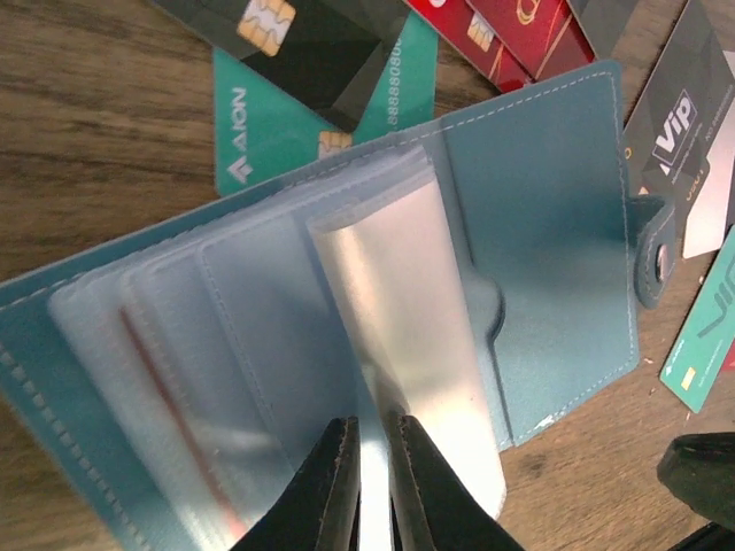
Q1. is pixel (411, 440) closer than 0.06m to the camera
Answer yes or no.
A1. no

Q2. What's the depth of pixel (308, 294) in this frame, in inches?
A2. Its depth is about 3.5in.

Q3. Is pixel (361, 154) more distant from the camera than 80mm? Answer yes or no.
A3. yes

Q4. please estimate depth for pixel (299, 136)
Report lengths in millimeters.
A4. 98mm, roughly.

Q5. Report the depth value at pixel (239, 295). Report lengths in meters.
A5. 0.083m from the camera.

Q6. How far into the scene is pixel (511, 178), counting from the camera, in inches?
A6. 4.7in.

